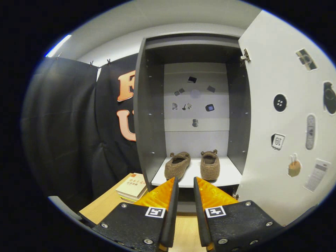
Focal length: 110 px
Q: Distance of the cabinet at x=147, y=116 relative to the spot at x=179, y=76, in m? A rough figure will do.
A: about 0.34m
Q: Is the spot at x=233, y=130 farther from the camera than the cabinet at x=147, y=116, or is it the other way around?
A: the spot at x=233, y=130
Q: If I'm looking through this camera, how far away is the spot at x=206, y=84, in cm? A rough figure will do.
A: about 54cm
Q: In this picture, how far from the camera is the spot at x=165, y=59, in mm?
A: about 473mm
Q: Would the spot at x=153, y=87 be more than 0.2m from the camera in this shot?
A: yes
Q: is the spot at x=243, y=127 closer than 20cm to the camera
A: no
